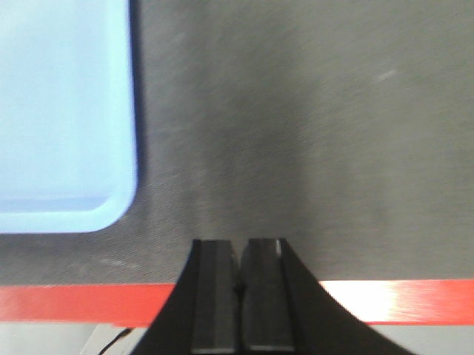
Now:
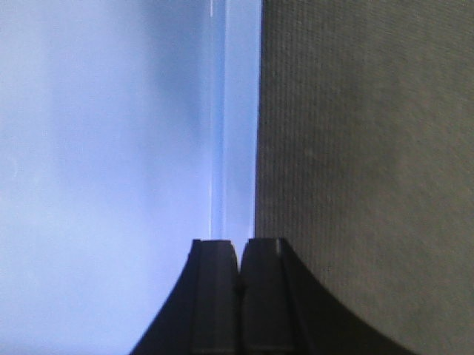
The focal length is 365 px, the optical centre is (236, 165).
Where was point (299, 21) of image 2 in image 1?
out of view
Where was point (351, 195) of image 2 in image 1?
[200, 66]
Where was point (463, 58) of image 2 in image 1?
out of view
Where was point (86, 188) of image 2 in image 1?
[27, 71]
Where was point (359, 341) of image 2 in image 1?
on the gripper
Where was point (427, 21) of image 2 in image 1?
out of view
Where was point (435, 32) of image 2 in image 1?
out of view
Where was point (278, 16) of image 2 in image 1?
out of view
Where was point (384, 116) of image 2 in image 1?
[215, 13]
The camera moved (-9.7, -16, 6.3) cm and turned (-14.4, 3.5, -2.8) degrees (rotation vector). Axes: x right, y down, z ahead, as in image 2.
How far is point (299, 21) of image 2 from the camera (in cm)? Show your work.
Match in image 1: out of view, so can't triangulate
Depth ≈ 17.3 cm
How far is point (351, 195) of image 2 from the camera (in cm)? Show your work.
Match in image 1: (200, 66)
Lens distortion: small
Corrected for the turn = (200, 66) rotated by (14.4, -3.5, 2.8) degrees = (180, -46)
Parallax in y = -46 − 195 = -241 px
Pixels from centre = -46 − 165 = -211 px
Depth = (focal length × move down − pixels from centre × move ahead) / parallax = (365 × (-16) − (-211) × 6.3) / (-241) = (-5840 − (-1329.3)) / (-241) = -4510.7 / (-241) = 18.7 cm
